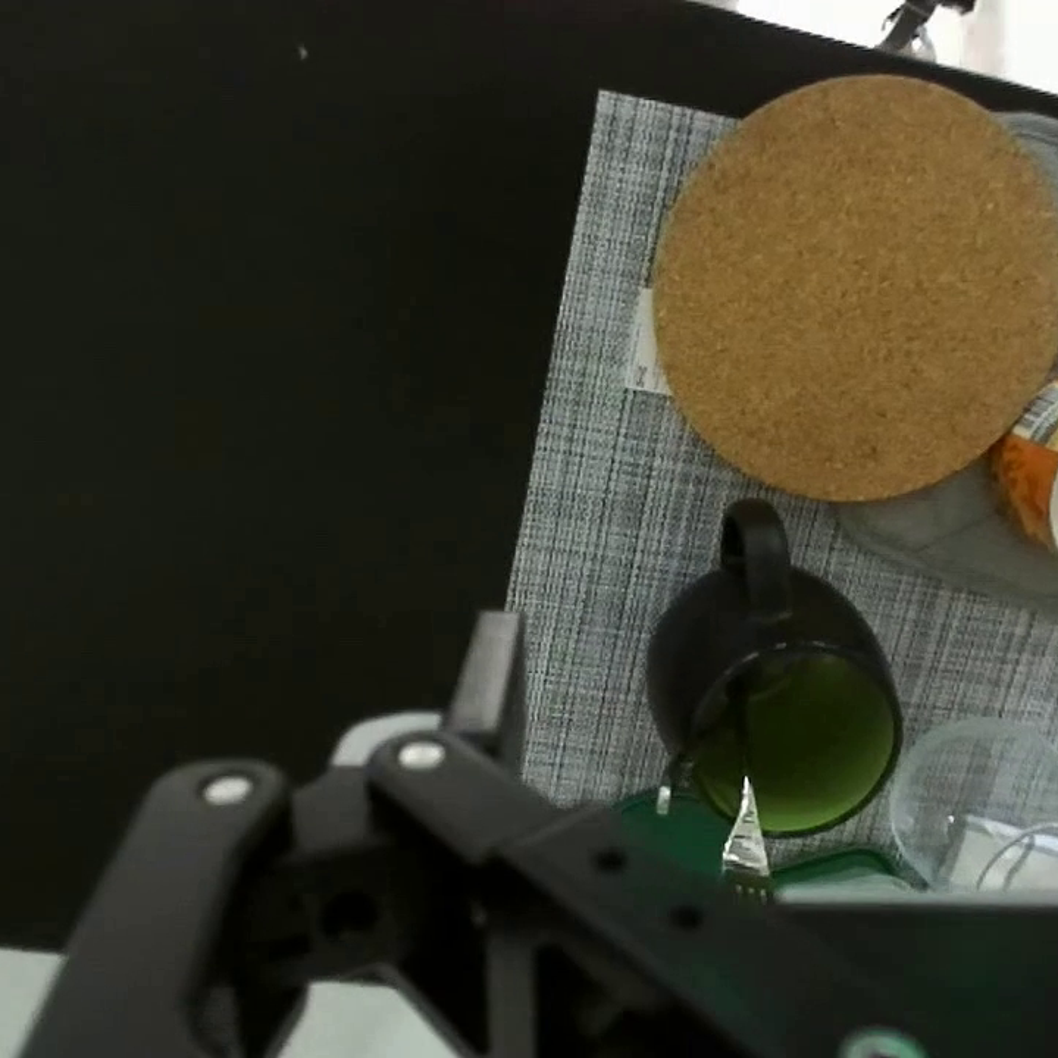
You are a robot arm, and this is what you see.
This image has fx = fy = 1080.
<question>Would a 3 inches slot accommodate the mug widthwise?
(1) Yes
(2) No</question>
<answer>(2)</answer>
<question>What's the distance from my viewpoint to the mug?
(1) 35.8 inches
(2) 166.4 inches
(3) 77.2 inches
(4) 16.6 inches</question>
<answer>(4)</answer>
